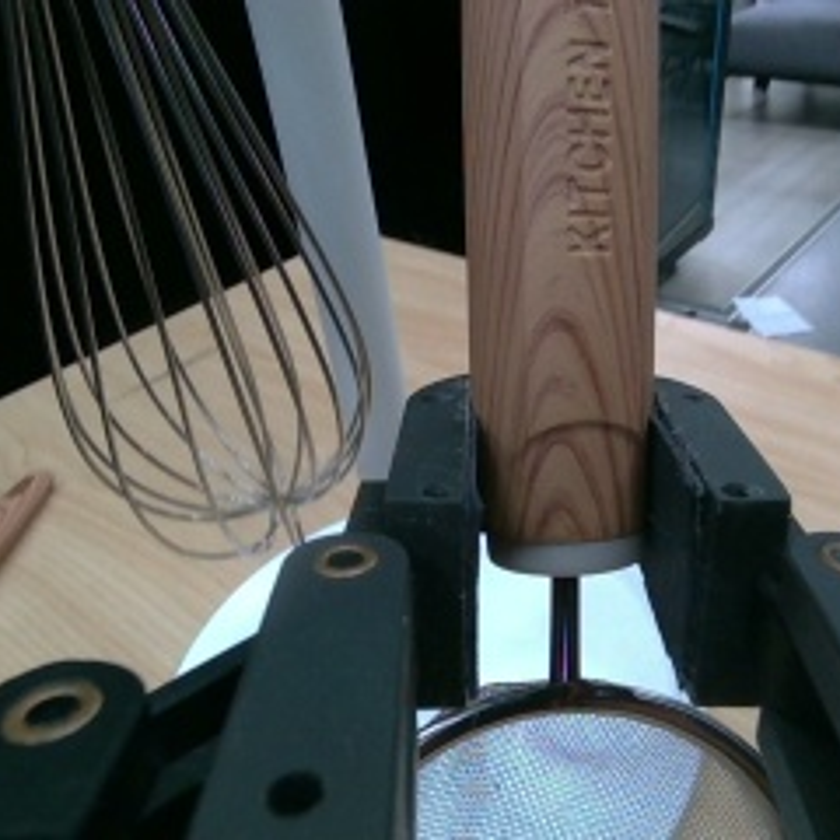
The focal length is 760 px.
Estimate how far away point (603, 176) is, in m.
0.09
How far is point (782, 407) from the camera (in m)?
0.44
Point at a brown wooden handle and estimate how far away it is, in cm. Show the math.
Pixel: (558, 54)
Endpoints: (470, 287), (652, 287)
Apparent size = 652 − 470 = 182 px
Real size ≈ 2.2 cm
Depth = focal length × real size / apparent size = 760 × 2.2 / 182 = 9.2 cm
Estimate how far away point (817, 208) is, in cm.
231.4
